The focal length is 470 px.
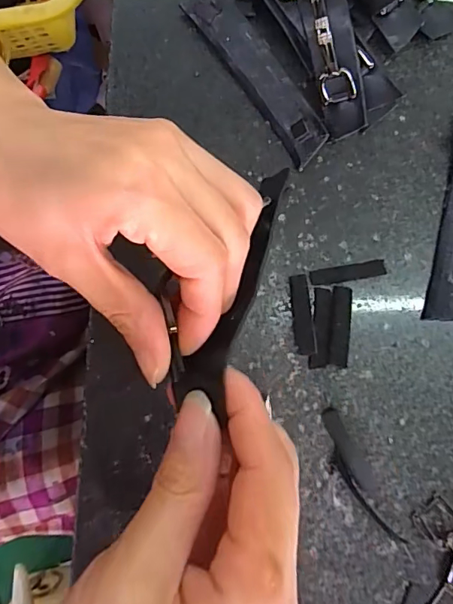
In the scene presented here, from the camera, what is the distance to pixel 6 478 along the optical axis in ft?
1.169

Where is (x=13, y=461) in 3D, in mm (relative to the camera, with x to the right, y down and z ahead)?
(-150, 102, 356)

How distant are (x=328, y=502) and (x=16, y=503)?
0.220m

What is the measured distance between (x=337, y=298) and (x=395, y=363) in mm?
45

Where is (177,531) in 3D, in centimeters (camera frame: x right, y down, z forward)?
(-1.6, 6.3, 16.2)

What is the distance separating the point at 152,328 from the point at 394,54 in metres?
0.217

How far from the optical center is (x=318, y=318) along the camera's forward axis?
0.847 feet

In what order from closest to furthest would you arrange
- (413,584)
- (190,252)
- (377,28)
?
(190,252) < (377,28) < (413,584)

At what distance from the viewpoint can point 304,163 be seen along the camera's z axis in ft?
0.820

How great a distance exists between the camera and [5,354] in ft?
1.206

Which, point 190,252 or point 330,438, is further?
point 330,438

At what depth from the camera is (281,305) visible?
0.260 m

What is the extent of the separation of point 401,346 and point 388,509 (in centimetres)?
7.8

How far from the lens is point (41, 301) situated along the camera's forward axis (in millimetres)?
376

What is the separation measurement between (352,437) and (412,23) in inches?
9.08

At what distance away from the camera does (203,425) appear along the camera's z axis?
0.170 meters

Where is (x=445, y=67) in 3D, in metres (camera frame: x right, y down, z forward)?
(0.130, -0.140, 0.257)

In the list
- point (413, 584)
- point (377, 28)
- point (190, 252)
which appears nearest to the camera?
point (190, 252)

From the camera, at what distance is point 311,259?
0.259m

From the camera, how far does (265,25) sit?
9.67 inches

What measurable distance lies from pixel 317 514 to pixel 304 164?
175mm

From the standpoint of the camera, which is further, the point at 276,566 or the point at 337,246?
the point at 337,246

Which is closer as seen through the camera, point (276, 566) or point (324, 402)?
point (276, 566)
